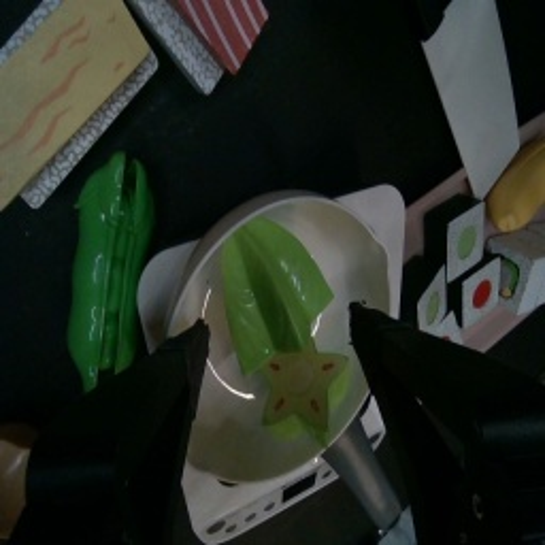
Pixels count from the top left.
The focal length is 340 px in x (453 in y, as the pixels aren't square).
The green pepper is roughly 2.8 cm across.
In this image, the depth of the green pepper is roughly 15.0 cm.
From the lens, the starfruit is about 13.9 cm away.
